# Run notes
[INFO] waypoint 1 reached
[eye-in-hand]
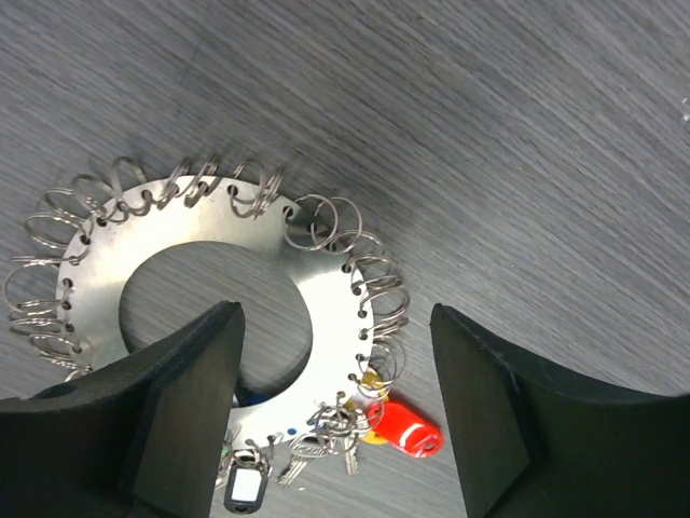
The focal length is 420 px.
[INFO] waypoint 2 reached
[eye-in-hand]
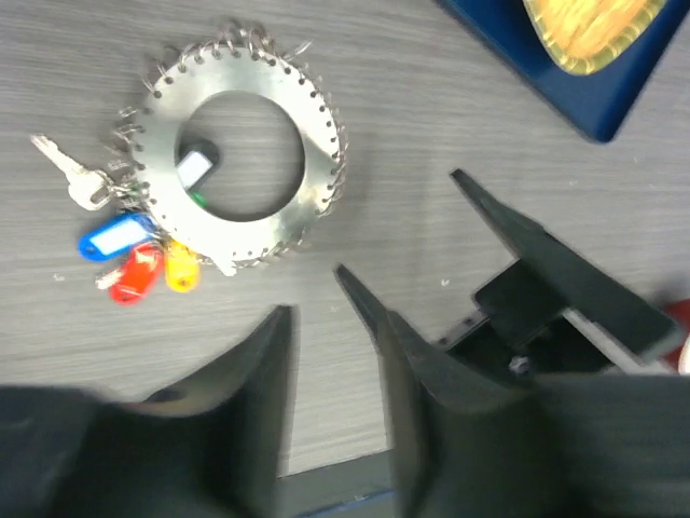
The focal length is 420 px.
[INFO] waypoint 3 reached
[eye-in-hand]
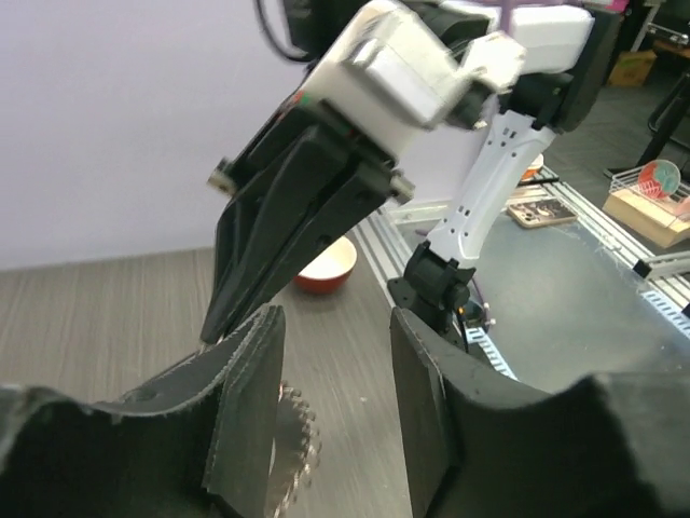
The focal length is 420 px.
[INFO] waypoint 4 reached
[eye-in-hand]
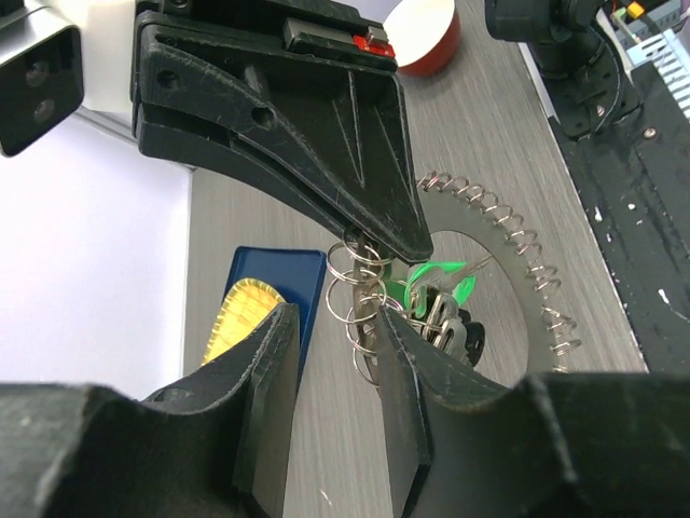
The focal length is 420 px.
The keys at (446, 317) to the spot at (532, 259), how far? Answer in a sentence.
The distance is about 8.4cm.
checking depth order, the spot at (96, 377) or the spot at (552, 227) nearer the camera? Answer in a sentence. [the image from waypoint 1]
The closer one is the spot at (96, 377).
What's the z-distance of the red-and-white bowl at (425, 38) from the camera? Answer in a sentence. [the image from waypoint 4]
The depth is 58.1cm.
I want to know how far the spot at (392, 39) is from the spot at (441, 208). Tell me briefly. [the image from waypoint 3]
Estimated: 77.9cm.
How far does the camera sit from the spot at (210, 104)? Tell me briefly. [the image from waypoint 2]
About 27.9cm.
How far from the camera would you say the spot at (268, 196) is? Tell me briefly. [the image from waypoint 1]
Roughly 16.7cm from the viewpoint.
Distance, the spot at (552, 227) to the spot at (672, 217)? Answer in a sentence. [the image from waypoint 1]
I'd say 5.0cm.
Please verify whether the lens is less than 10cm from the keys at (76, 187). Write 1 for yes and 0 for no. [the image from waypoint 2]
0
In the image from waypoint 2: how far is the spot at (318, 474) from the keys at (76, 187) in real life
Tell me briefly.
Straight line: 33.7cm.
